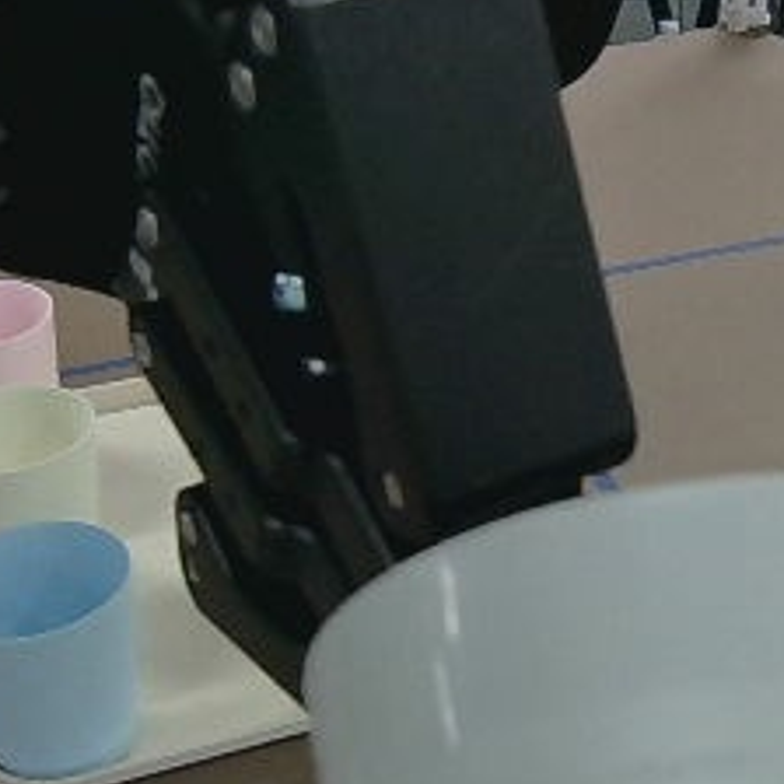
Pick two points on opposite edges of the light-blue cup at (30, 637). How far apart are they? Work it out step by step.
True size ~ 9.9 cm
Endpoints: (23, 527), (41, 779)
Apparent size = sqrt((41 - 23)**2 + (779 - 527)**2) = 253 px
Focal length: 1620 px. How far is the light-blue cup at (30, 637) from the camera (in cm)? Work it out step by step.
Distance from the camera = focal length * true size / apparent size = 1620 * 9.9 / 253 = 63.4 cm
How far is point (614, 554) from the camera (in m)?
0.15
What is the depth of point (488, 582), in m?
0.15
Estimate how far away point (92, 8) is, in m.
0.23
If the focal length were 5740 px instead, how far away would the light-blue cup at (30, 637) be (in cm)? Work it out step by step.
Distance from the camera = focal length * true size / apparent size = 5740 * 9.9 / 253 = 224.6 cm
